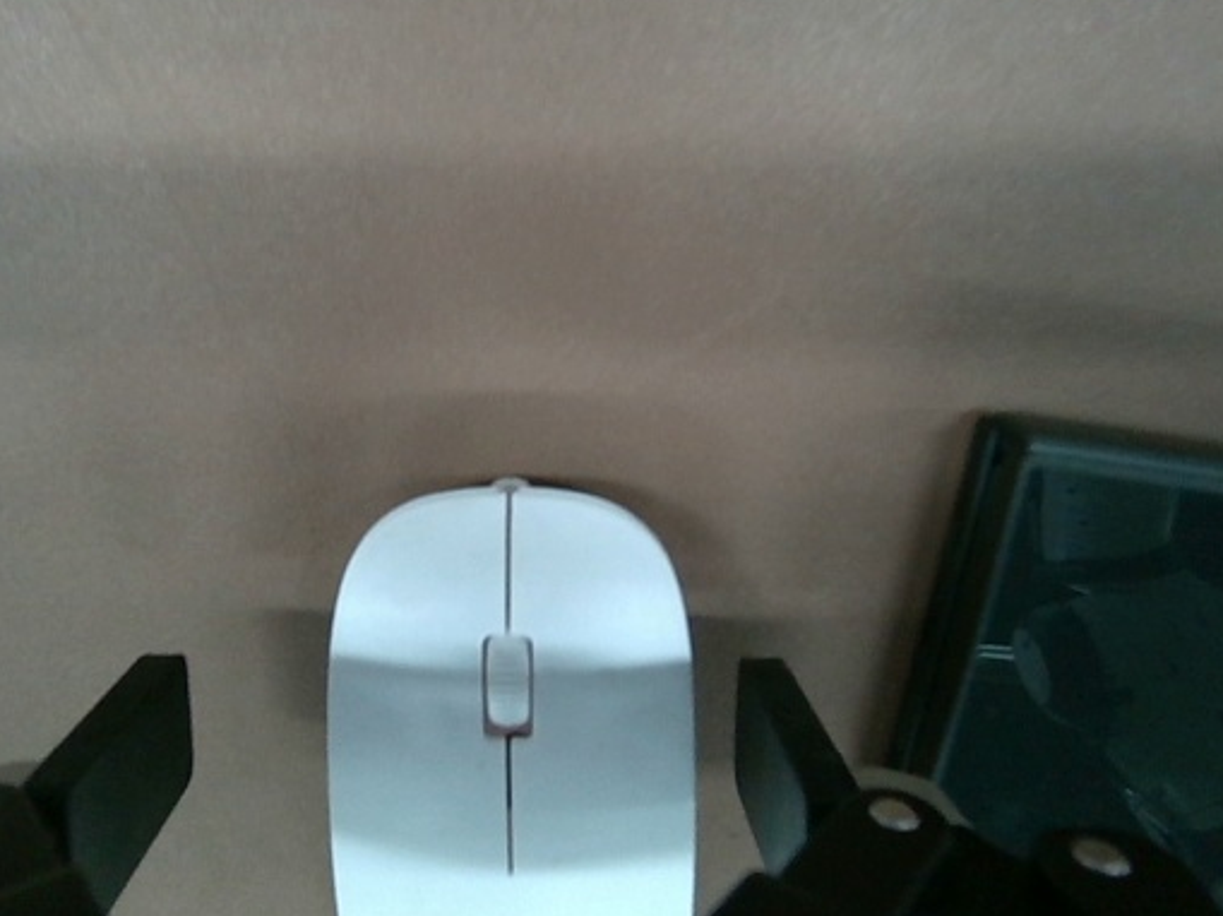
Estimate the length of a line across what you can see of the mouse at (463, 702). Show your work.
Physical size ≈ 5.4 cm
Edge pixels: (327, 702), (693, 702)
Size in pixels = 693 − 327 = 366 px
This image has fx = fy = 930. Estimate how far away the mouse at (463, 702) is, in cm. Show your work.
Distance = focal length × physical size / size in pixels = 930 × 5.4 / 366 = 13.7 cm
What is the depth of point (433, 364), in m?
0.147
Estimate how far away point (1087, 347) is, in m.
0.140
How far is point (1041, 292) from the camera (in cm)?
13.9
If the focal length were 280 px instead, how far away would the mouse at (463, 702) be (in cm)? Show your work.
Distance = focal length × physical size / size in pixels = 280 × 5.4 / 366 = 4.1 cm
